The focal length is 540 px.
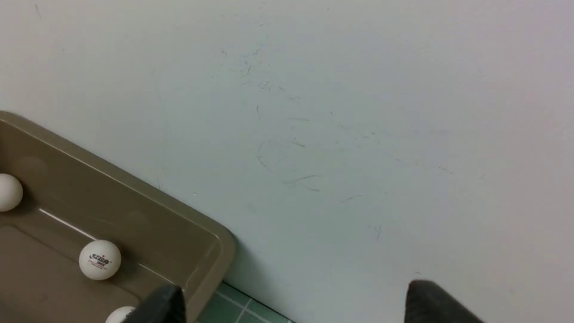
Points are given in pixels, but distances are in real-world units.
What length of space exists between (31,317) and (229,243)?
7.79 inches

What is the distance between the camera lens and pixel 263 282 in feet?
1.815

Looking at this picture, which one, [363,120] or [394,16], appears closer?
[394,16]

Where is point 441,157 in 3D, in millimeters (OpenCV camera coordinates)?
(104, -2, 365)

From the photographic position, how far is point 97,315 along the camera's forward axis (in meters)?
0.520

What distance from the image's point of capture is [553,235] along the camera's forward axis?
1.194 ft

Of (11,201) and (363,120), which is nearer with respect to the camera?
(363,120)

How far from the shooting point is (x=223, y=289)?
22.74 inches

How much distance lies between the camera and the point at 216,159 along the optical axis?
0.469m

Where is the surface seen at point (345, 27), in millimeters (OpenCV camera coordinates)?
(36, -82, 337)

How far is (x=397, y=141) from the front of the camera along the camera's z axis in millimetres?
373

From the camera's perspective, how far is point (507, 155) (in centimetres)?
34.2

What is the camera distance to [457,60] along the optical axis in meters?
0.319

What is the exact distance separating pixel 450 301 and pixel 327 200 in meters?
0.336

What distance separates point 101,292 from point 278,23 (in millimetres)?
337

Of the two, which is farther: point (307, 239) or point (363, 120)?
point (307, 239)

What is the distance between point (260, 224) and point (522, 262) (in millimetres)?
223

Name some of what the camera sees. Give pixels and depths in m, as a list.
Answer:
- box [210,255]: 0.518 m
